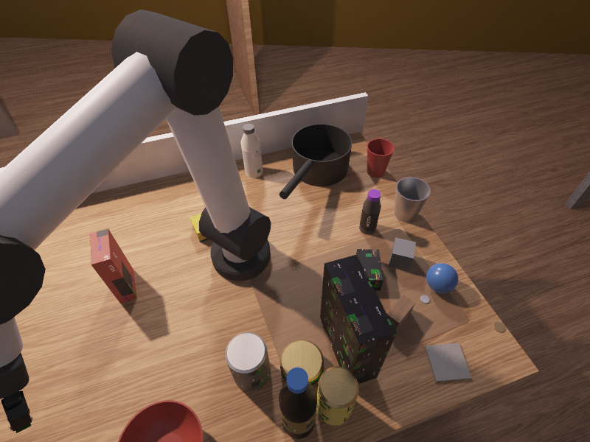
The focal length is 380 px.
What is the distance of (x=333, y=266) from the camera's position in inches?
26.18

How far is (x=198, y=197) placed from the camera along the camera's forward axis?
1070mm

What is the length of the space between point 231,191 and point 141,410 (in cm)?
41.6

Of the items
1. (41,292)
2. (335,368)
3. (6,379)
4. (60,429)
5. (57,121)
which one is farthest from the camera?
(41,292)

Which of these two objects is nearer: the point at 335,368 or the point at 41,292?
the point at 335,368

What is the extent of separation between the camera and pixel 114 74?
1.521 feet

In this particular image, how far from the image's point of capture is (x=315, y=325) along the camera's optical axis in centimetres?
81.5

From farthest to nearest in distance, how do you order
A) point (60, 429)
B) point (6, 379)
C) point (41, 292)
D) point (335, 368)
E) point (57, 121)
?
point (41, 292)
point (60, 429)
point (335, 368)
point (6, 379)
point (57, 121)

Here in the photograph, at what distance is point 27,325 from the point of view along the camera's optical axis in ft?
2.71

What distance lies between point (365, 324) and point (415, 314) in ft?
0.93

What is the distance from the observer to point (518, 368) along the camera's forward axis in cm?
75.1

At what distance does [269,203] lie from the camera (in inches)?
41.32

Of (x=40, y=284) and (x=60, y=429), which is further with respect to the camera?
(x=60, y=429)

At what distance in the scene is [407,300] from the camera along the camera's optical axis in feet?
2.63

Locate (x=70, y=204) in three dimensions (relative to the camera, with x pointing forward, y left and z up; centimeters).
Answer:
(44.8, 26.4, 2.0)

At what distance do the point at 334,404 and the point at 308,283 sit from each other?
1.047ft

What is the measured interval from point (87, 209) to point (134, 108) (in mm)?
703

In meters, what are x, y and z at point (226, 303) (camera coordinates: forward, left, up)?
(0.854, 0.153, -0.184)

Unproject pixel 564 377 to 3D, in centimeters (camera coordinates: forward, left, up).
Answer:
(162.2, -114.7, -66.7)

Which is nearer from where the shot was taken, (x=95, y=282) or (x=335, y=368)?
(x=335, y=368)

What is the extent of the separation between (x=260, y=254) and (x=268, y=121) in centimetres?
42.4

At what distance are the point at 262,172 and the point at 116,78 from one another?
0.68m

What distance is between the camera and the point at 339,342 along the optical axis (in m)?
0.70
